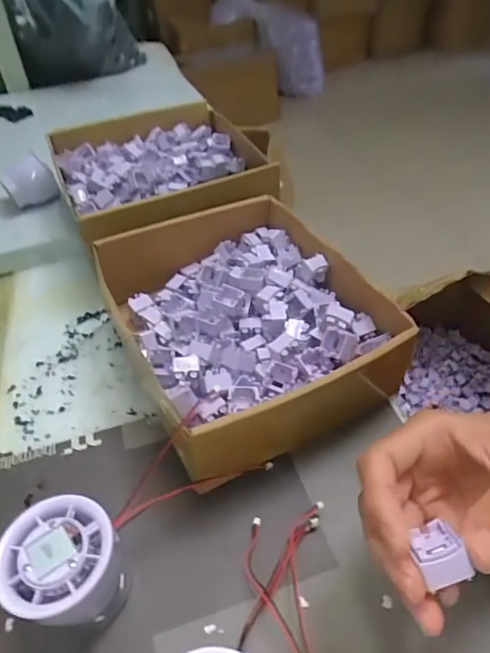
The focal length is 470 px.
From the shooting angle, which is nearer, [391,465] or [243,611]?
[391,465]

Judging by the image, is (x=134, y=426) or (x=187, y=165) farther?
(x=187, y=165)

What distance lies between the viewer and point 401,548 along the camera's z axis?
18.4 centimetres

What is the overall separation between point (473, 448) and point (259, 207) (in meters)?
0.290

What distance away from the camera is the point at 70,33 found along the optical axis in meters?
0.821

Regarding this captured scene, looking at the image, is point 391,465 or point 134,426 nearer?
point 391,465

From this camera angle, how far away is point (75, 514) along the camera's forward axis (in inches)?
10.07

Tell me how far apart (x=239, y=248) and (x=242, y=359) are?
0.403 feet

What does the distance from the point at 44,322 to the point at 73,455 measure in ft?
0.514

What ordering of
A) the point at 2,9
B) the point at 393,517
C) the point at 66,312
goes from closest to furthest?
the point at 393,517 < the point at 66,312 < the point at 2,9

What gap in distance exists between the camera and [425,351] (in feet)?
3.243

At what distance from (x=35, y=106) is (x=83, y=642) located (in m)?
0.821

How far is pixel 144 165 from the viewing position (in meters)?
0.512

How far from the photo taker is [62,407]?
1.221ft

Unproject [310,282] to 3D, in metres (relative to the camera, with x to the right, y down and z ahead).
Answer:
(0.054, -0.037, 0.396)

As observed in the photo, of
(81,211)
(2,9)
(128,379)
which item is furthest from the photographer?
(2,9)

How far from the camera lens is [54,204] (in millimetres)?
535

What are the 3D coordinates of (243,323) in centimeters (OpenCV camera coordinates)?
(-0.1, -0.3, 38.9)

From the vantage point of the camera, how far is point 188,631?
25.6cm

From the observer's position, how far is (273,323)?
37.2cm

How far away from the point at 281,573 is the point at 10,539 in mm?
148

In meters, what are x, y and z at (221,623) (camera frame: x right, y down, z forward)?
(-0.013, 0.162, 0.258)

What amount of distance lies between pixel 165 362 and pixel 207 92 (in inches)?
98.05
